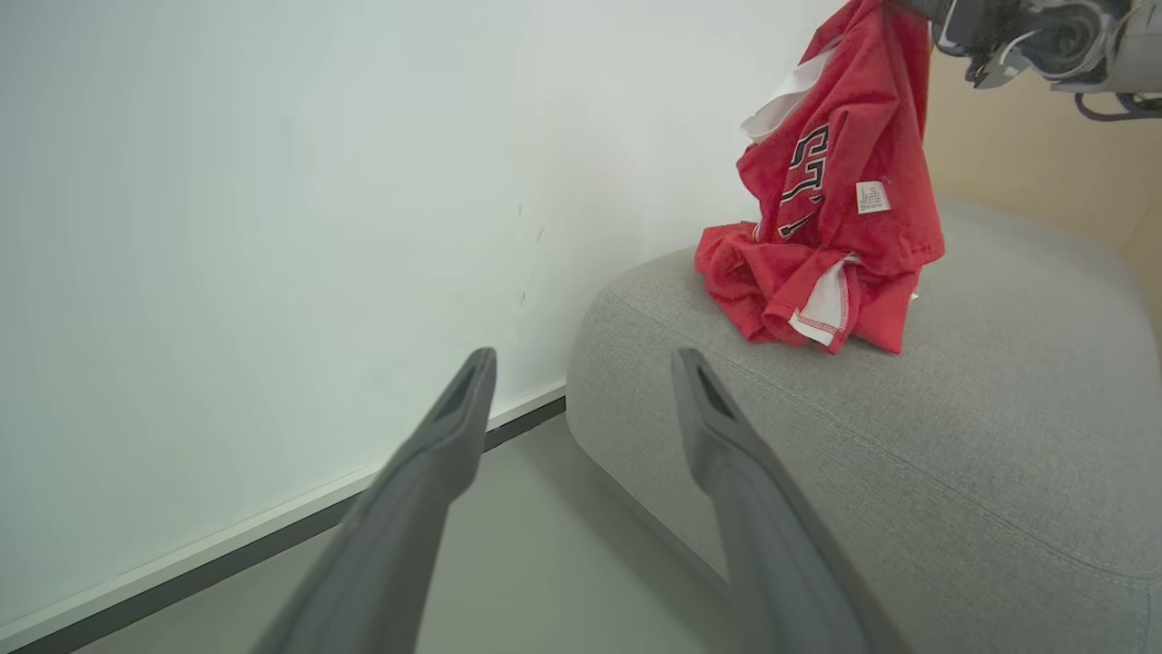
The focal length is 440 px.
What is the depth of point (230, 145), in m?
0.333
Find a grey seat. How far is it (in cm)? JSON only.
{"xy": [969, 448], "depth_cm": 30.8}
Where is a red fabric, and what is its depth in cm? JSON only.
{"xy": [760, 262], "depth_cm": 38.7}
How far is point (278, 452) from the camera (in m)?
0.463
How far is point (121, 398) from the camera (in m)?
0.349
